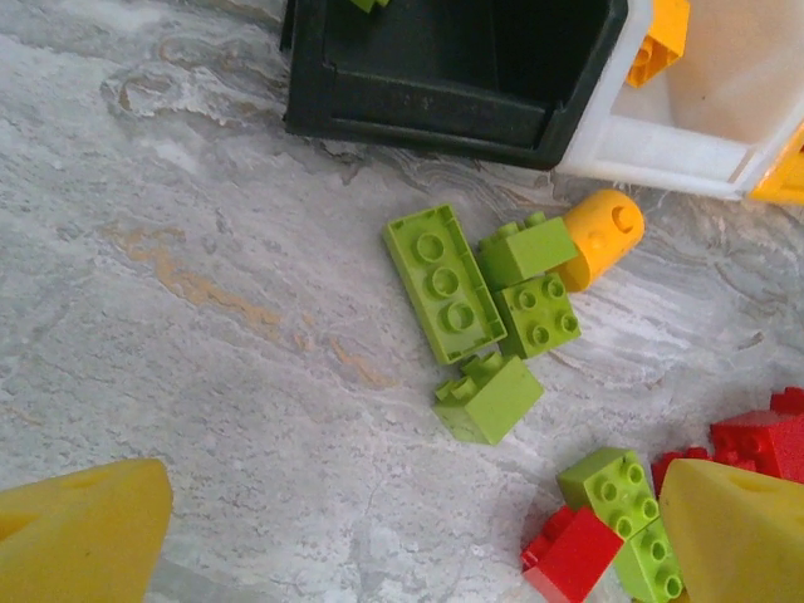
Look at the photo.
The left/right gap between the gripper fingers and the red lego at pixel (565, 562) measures six centimetres right.
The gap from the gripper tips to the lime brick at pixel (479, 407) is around nine centimetres.
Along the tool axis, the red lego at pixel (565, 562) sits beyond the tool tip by six centimetres.
